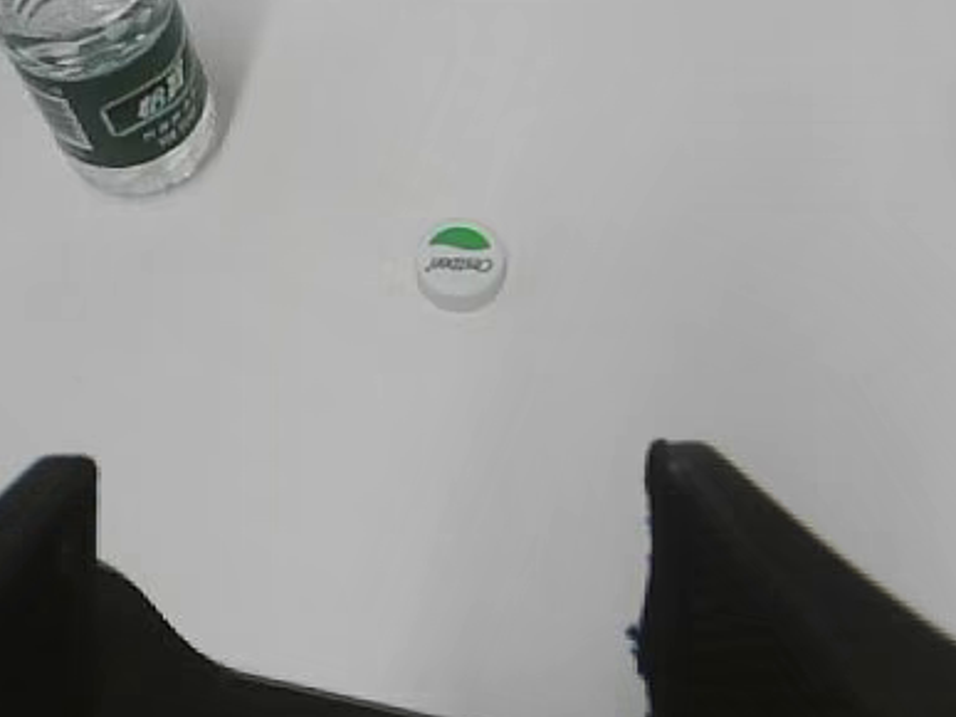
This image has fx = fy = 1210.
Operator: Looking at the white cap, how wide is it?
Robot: To fit around the white cap, the fingers should spread 30 mm.
